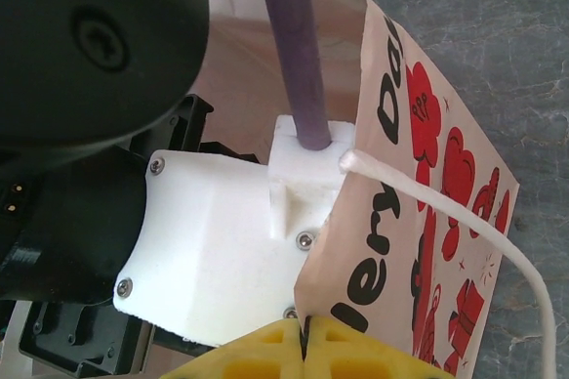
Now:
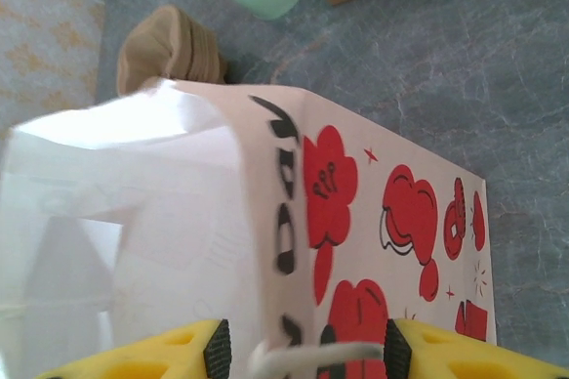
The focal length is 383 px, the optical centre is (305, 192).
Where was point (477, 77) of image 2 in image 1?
[478, 50]
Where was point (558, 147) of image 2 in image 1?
[522, 112]
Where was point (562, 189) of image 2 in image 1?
[515, 143]
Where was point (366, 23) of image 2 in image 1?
out of view
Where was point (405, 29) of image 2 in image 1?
[433, 1]
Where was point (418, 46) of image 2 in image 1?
[439, 16]
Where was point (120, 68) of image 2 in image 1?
out of view
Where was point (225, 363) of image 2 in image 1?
on the gripper
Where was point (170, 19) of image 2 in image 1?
out of view
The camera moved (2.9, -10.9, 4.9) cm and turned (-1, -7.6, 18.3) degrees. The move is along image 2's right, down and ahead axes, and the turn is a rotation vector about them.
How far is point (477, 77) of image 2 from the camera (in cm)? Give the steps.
In image 1: (478, 50)
Lens distortion: small
With the camera's turn undone = (478, 50) rotated by (1, 7.6, -18.3) degrees = (484, -26)
Parallax in y = -26 − 77 = -103 px
Pixels from centre = -26 − 192 = -218 px
Depth = (focal length × move down − pixels from centre × move ahead) / parallax = (383 × (-10.9) − (-218) × 4.9) / (-103) = (-4174.7 − (-1068.2)) / (-103) = -3106.5 / (-103) = 30.2 cm
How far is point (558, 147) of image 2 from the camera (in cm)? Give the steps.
In image 1: (522, 112)
Lens distortion: small
With the camera's turn undone = (522, 112) rotated by (1, 7.6, -18.3) degrees = (553, 19)
Parallax in y = 19 − 147 = -128 px
Pixels from centre = 19 − 192 = -173 px
Depth = (focal length × move down − pixels from centre × move ahead) / parallax = (383 × (-10.9) − (-173) × 4.9) / (-128) = (-4174.7 − (-847.7)) / (-128) = -3327 / (-128) = 26.0 cm
